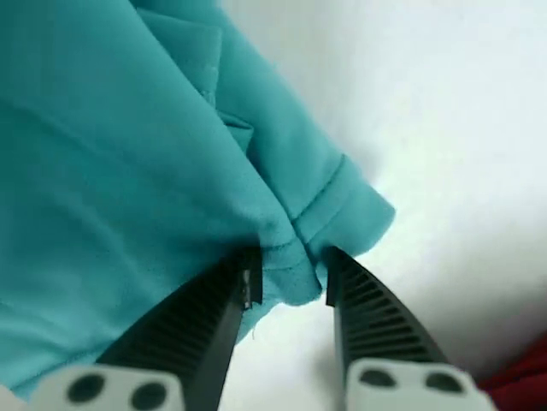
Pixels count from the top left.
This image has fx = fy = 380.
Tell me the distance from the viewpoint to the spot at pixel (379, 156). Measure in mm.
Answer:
~133 millimeters
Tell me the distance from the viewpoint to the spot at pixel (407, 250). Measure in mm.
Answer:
~147 millimeters
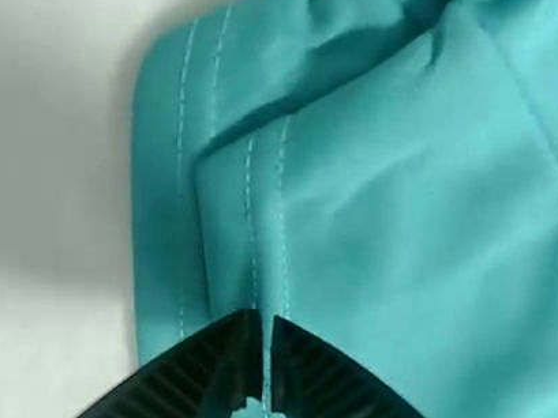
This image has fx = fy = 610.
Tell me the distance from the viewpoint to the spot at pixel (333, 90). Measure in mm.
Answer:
~126 millimeters
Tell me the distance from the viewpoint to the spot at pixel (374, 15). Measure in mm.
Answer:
~123 millimeters
